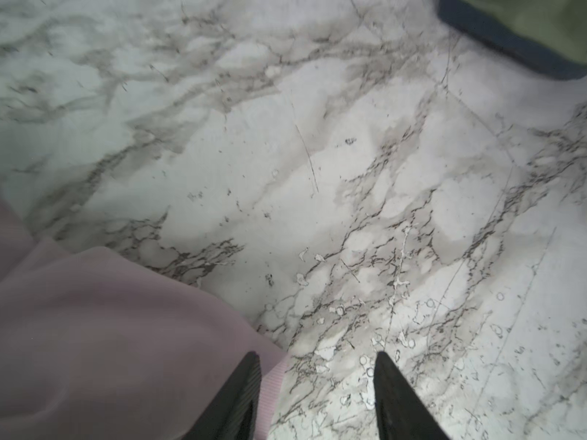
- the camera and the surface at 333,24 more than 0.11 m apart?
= yes
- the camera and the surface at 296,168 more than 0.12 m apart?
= yes
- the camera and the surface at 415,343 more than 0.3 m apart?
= no
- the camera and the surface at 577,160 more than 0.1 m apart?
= yes
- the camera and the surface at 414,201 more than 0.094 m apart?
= yes
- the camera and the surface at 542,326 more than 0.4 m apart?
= no
